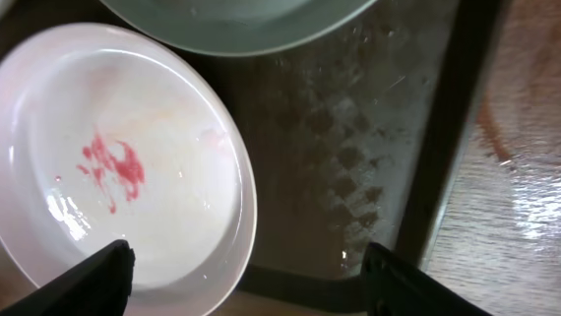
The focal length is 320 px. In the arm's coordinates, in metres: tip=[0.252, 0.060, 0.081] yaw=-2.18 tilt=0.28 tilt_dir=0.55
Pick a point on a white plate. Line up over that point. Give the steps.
White plate: at (111, 156)
Spot straight below the gripper: (287, 155)
Gap right in the image ≈ -0.111 m
Gap up in the image ≈ -0.010 m
Image right, in the arm's axes = (cos(yaw), sin(yaw)) = (cos(-2.18), sin(-2.18)) = (-0.572, -0.820)
Image up, in the arm's axes = (-sin(yaw), cos(yaw)) = (0.820, -0.572)
Move = gap right * image right + gap up * image up = -0.111 * (-0.572, -0.820) + (-0.010) * (0.820, -0.572) = (0.055, 0.097) m
Target = tip + move = (0.252, 0.060) + (0.055, 0.097) = (0.307, 0.157) m
Length of the move = sqrt(0.055^2 + 0.097^2) = 0.112 m
Lined up before moving (within 0.02 m)? 0.112 >= 0.02, so no
